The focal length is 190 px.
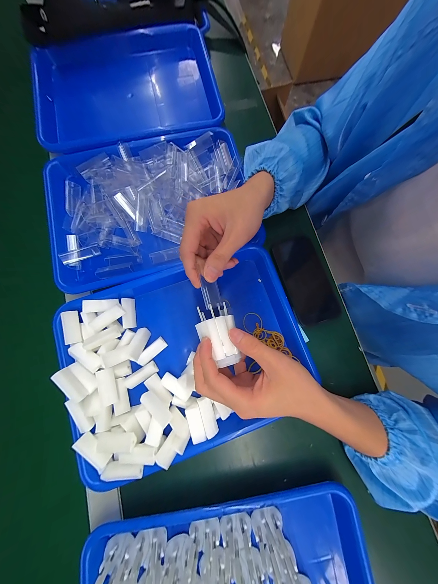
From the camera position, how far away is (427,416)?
0.779ft

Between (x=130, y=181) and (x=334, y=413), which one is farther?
(x=130, y=181)

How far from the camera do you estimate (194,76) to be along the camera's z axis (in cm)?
40.2

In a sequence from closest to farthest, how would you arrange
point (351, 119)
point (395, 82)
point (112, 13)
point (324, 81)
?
point (395, 82)
point (351, 119)
point (112, 13)
point (324, 81)

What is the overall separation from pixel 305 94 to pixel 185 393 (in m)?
1.984

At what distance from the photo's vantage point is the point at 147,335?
27.7cm

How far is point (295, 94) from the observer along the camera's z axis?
132.7 cm

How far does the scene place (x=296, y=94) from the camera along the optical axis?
133.2 cm

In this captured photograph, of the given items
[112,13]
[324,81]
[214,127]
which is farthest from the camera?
[324,81]

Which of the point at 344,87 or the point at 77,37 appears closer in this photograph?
the point at 344,87

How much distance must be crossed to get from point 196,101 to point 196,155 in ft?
0.538

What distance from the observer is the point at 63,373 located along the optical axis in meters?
0.236

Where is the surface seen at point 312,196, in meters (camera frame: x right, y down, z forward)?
(0.165, -0.168, 0.332)

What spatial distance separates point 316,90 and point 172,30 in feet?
4.896

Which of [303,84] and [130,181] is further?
[303,84]

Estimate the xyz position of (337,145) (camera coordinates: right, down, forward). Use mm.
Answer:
(174, -215, 277)

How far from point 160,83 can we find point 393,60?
1.388ft

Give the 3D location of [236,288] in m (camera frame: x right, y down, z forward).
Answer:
(0.030, -0.007, 0.319)

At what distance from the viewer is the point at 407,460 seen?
0.667ft

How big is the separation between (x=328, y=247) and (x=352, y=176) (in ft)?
0.542

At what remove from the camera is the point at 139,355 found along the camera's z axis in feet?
0.863

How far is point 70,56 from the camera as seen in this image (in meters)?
0.379
